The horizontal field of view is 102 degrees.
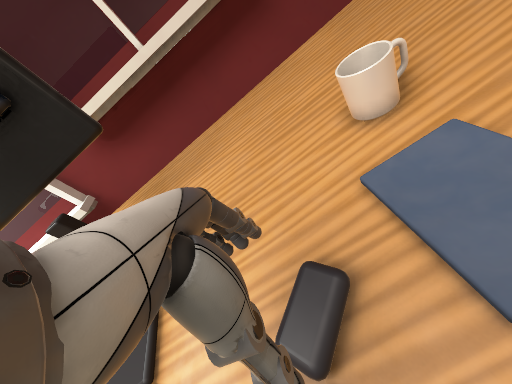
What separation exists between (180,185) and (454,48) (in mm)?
741

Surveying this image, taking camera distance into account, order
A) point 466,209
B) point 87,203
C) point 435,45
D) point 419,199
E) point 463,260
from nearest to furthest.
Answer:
point 463,260 < point 466,209 < point 419,199 < point 435,45 < point 87,203

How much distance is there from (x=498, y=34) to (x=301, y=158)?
14.02 inches

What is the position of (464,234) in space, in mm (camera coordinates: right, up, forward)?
(198, -40, 197)

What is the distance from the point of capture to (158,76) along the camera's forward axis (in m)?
1.136

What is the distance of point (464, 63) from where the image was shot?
334 mm

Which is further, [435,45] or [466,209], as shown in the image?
[435,45]

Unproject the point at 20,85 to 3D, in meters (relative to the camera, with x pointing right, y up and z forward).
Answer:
(-0.450, 0.204, 0.397)

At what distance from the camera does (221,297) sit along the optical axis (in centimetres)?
8.3

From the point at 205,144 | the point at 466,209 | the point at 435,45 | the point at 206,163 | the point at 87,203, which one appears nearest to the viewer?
the point at 466,209

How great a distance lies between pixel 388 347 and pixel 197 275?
0.713 feet

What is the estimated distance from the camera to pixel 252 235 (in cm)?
20.8

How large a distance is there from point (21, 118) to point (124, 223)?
1.909ft

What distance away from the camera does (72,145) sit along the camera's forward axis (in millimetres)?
474

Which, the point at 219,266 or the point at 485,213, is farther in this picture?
the point at 485,213

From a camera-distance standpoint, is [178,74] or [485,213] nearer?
[485,213]

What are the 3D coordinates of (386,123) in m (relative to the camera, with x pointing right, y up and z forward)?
(0.222, 0.117, 0.354)

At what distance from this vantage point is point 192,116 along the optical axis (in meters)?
1.294

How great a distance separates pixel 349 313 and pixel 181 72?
4.361 ft

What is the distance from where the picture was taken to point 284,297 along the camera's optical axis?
278 mm

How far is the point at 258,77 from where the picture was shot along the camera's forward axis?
1.287m

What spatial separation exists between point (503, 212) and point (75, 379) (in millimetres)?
304

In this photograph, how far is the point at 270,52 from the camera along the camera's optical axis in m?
1.234
